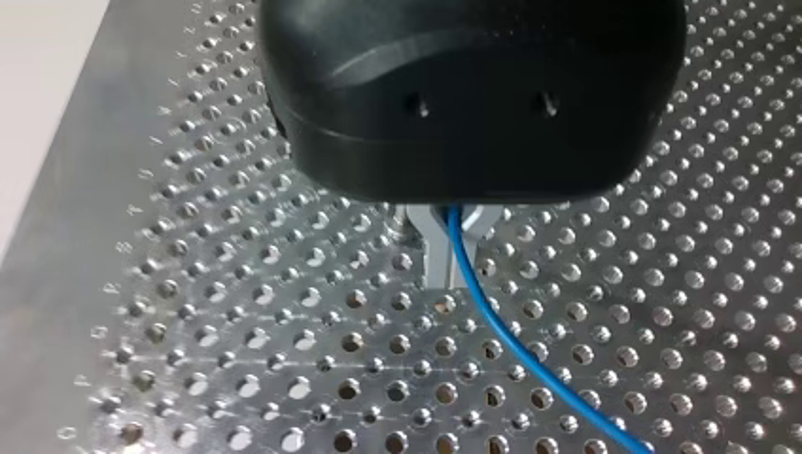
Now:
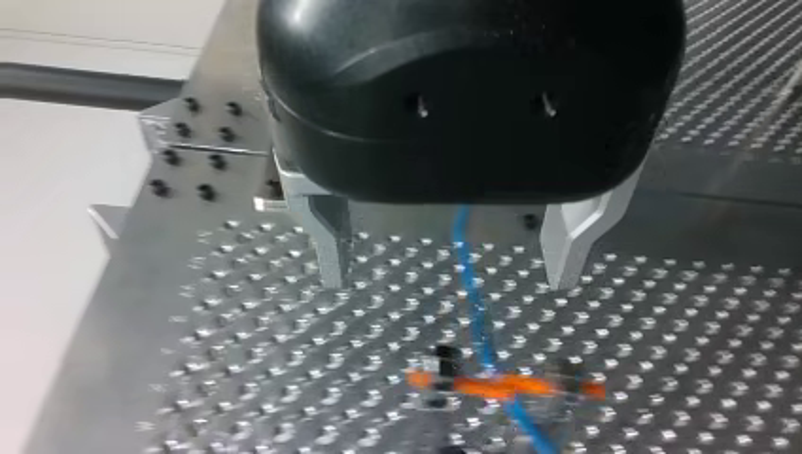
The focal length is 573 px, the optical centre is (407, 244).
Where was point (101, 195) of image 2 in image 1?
out of view
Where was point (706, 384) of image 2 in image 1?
[687, 93]
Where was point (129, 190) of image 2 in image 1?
out of view
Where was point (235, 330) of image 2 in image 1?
[243, 39]
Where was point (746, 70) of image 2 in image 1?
out of view
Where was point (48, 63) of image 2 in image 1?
out of view
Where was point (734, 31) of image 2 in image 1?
out of view
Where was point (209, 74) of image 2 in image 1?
out of view
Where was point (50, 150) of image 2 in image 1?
out of view
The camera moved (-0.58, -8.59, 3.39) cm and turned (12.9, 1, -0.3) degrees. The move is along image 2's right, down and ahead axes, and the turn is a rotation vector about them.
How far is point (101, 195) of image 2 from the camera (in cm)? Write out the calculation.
In image 1: out of view, so can't triangulate
Estimated depth ≈ 39.7 cm
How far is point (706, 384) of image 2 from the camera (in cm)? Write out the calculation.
In image 1: (687, 93)
Lens distortion: small
With the camera's turn undone = (687, 93) rotated by (-12.9, -1, 0.3) degrees = (666, 227)
Shift in y = 227 - 384 = -157 px
Pixels from centre = 227 - 244 = -17 px
Depth = (focal length * move down - pixels from centre * move ahead) / shift = (573 * (-8.59) - (-17) * 3.39) / (-157) = (-4922.07 - (-57.63)) / (-157) = -4864.44 / (-157) = 31.0 cm
